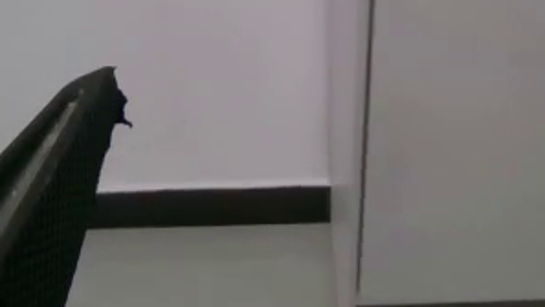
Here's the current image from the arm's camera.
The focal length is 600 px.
nearest pick (the spot at pixel (386, 261), the spot at pixel (263, 17)) = The spot at pixel (386, 261)
the spot at pixel (489, 120) depth value = 46.1cm
more distant: the spot at pixel (457, 142) or the spot at pixel (278, 295) = The spot at pixel (278, 295)
closest between the spot at pixel (511, 125) and the spot at pixel (294, 171) = The spot at pixel (511, 125)
